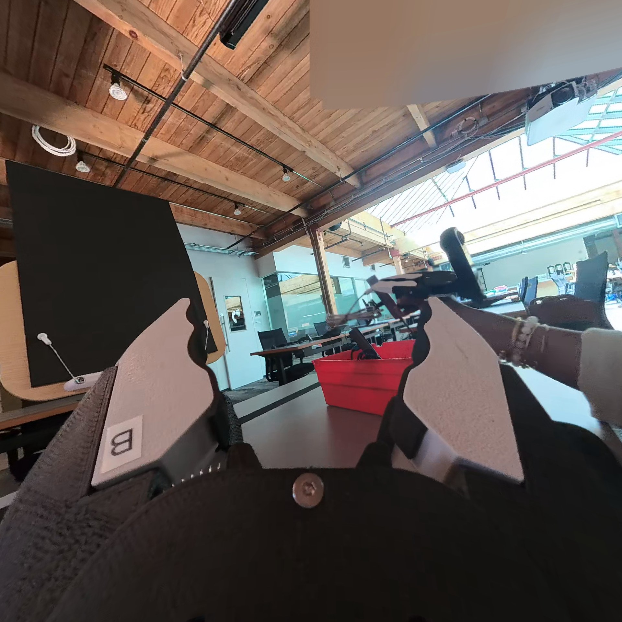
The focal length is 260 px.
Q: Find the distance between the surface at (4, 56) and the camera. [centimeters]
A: 205.4 centimeters from the camera.
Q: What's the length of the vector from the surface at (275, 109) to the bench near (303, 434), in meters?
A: Roughly 3.612 meters in a straight line.
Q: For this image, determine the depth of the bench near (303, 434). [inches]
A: 17.5 inches or so.
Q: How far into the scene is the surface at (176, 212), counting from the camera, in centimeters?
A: That's 446.2 centimeters.
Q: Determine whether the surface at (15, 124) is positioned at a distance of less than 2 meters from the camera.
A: No.
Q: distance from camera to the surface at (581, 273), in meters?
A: Close to 1.821 meters.
